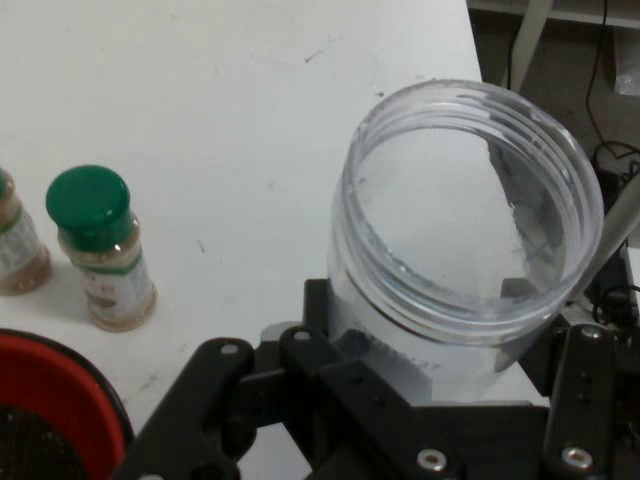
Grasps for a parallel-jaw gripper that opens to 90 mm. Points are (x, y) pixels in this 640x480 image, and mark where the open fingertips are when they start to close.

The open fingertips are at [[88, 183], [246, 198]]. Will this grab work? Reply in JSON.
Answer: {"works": false, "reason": "slips"}

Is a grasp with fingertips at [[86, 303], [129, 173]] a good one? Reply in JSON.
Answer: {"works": true}

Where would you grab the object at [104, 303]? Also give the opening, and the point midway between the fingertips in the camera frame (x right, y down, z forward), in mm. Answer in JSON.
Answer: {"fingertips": [[37, 252], [158, 215]], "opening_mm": 59, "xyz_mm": [-110, -3, 301]}

